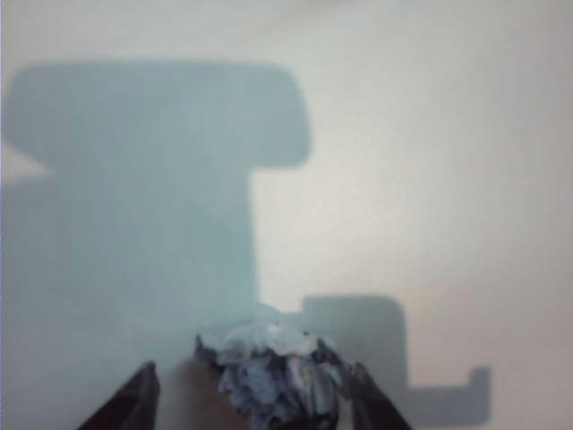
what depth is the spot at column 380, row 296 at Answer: approximately 12.4 centimetres
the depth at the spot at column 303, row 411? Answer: approximately 10.1 centimetres
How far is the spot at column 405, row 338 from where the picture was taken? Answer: approximately 12.6 centimetres
